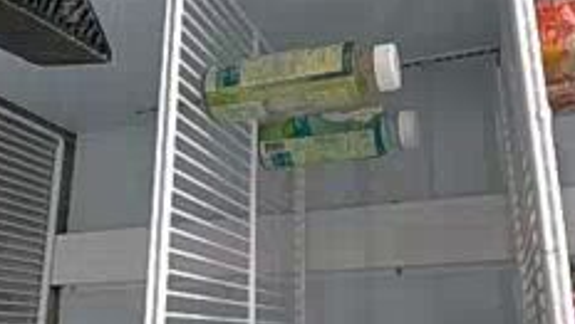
camera-to-pixel (x=449, y=90) distance ... 0.738 metres
range pixel (x=298, y=302) to pixel (x=271, y=129) ... 0.244 metres
pixel (x=489, y=72) / pixel (x=286, y=315) distance ... 0.420 metres
pixel (x=286, y=315) distance from viewpoint ... 0.685 metres
which farther pixel (x=489, y=72) or pixel (x=90, y=241) ... pixel (x=90, y=241)
Distance (pixel (x=449, y=90), pixel (x=90, y=241)) ... 0.601 metres
depth diff pixel (x=358, y=290) - pixel (x=271, y=129) ... 0.093 metres
